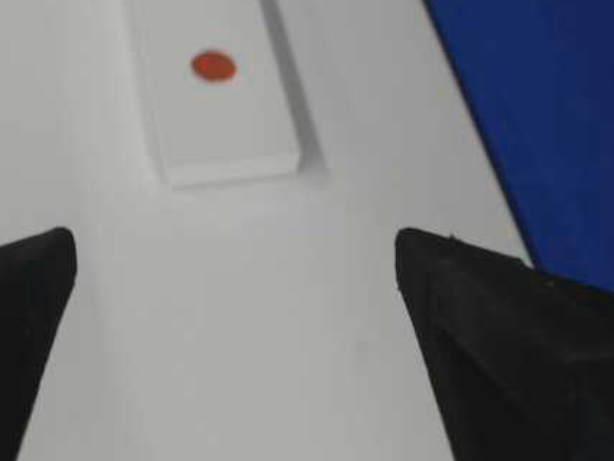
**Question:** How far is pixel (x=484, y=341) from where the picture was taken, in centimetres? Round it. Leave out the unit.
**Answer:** 12

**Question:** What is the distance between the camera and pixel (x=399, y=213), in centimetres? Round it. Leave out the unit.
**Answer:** 39

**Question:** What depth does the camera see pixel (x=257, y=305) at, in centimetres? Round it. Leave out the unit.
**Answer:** 36

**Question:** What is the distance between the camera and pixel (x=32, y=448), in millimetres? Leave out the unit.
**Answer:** 324

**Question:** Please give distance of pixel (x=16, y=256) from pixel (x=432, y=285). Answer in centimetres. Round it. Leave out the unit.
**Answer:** 6

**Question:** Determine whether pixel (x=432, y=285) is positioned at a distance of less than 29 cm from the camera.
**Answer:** Yes

